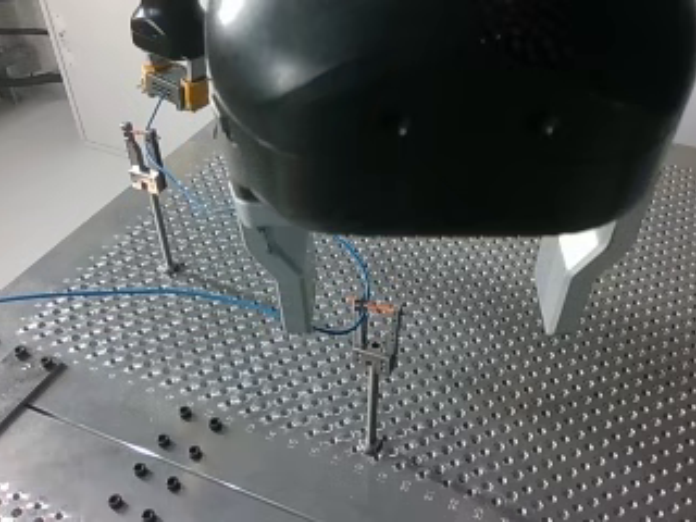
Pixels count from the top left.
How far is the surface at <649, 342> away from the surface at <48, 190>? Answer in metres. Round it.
About 1.84 metres.
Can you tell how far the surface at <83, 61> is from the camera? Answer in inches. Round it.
That's 77 inches.
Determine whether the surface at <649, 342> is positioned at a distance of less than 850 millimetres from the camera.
yes
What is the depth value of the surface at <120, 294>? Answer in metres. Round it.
I'd say 0.68 metres.
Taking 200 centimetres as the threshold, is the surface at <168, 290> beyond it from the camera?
no
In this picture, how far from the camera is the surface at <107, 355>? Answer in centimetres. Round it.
The camera is 62 centimetres from the surface at <107, 355>.
